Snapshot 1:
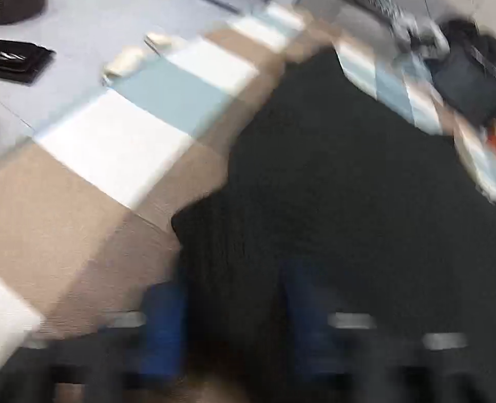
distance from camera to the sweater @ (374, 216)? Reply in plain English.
Around 201 millimetres.
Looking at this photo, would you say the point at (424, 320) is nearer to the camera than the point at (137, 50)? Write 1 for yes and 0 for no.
1
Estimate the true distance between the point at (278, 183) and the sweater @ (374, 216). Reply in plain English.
Around 72 millimetres, point to point.
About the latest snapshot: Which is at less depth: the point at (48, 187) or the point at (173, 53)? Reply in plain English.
The point at (48, 187) is closer.
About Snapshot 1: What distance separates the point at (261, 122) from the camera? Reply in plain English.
It's 225 millimetres away.
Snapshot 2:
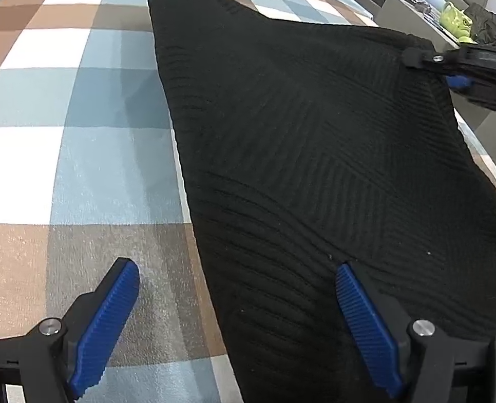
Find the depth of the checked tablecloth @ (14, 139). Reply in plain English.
About 149 millimetres.
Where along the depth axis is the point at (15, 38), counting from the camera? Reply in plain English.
I'd estimate 199 millimetres.
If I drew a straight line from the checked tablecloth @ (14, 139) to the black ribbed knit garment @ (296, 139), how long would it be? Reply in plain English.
Close to 165 millimetres.
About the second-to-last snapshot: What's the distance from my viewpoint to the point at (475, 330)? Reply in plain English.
Looks like 170 millimetres.
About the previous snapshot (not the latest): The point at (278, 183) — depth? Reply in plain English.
It's roughly 182 millimetres from the lens.
